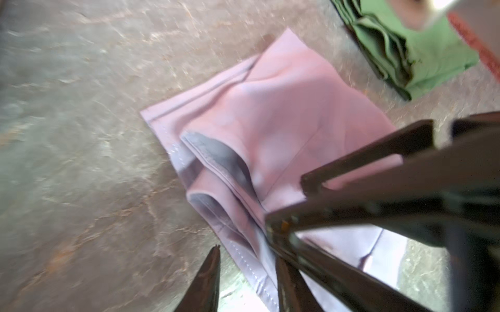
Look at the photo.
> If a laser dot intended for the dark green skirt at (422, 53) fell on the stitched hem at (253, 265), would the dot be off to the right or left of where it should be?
left
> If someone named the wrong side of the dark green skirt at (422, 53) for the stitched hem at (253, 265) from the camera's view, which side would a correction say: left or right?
left
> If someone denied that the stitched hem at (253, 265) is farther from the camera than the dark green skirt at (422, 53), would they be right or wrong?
right
